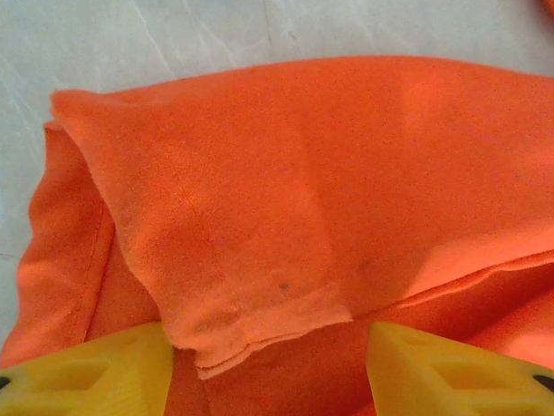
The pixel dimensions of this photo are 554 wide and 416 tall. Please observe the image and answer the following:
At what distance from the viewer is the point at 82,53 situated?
0.285ft

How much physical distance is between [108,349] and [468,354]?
0.07 m

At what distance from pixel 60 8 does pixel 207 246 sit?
7.0cm

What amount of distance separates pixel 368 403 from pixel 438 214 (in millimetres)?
56

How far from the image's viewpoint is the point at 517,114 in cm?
9.0

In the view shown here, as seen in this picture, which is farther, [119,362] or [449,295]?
[449,295]

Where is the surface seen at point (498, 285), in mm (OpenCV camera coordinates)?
(60, 21, 98)

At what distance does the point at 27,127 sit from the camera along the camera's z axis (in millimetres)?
87

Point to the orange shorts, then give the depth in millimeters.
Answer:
[281, 188], 78 millimeters

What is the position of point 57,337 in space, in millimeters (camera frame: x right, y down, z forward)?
(-53, 31, 83)

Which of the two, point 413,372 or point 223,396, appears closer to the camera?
point 413,372

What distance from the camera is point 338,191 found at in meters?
0.08

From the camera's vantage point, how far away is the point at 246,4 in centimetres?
9.1

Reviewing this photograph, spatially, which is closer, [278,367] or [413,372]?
[413,372]

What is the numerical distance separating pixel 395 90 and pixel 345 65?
0.01 metres

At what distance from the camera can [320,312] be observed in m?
0.08

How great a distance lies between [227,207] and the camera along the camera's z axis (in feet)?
0.24

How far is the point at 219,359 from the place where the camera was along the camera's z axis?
80mm
